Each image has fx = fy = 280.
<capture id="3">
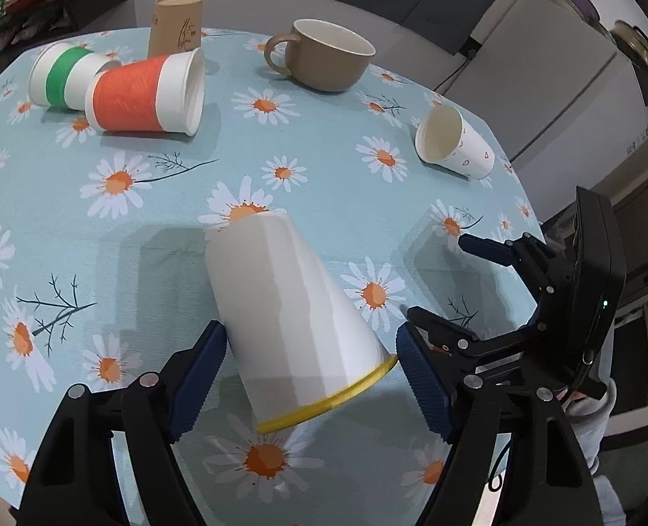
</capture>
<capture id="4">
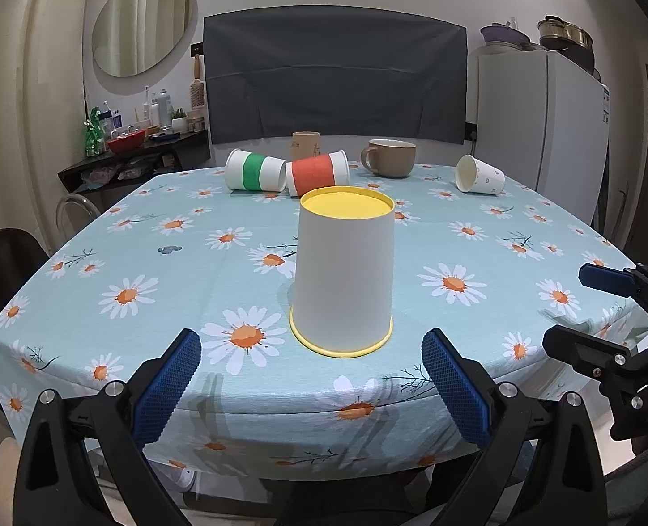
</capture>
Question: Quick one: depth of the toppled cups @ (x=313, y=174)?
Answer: 38.2 cm.

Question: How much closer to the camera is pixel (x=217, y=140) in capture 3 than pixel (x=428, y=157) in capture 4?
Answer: 94.7 cm.

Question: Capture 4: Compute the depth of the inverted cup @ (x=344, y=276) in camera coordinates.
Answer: 14.4 cm.

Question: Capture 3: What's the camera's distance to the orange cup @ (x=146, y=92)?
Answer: 13.0 cm.

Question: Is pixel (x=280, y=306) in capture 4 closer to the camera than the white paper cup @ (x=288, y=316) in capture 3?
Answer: No.

